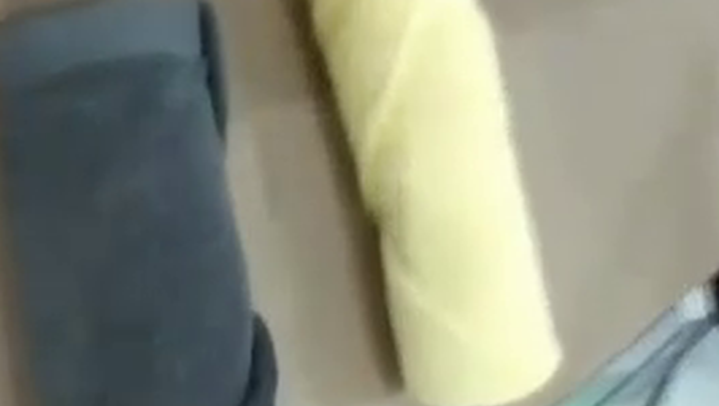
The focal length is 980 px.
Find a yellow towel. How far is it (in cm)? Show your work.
Position in the image: (398, 20)
Edge pixels: (364, 191), (511, 154)
Size in the image = sqrt((511 - 364)^2 + (191 - 154)^2) = 152 px
Actual size: about 7.1 cm
Depth = focal length * actual size / size in the image = 980 * 7.1 / 152 = 45.8 cm
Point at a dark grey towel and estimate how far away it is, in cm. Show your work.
Position in the image: (152, 364)
Edge pixels: (23, 311), (244, 272)
Size in the image = sqrt((244 - 23)^2 + (311 - 272)^2) = 224 px
Actual size: about 7.7 cm
Depth = focal length * actual size / size in the image = 980 * 7.7 / 224 = 33.7 cm
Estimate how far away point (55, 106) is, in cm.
31.3
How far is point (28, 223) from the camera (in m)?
0.324
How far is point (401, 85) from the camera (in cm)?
42.9
